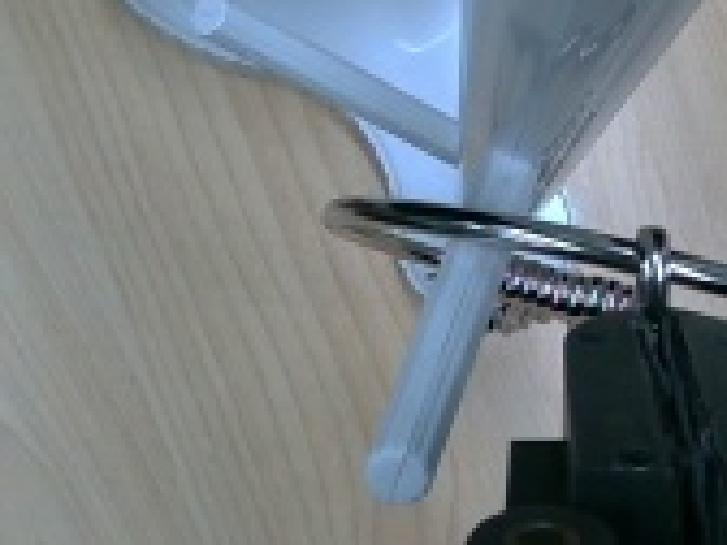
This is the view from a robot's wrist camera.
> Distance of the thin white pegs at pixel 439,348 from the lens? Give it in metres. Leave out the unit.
0.103
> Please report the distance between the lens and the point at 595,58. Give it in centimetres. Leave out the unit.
7.4
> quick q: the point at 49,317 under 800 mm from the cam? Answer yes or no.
Yes.
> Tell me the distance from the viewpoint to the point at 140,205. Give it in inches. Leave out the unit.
12.8
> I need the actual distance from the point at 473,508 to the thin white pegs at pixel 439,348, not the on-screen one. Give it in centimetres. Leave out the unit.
21.5
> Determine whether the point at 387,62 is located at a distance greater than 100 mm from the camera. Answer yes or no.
Yes.
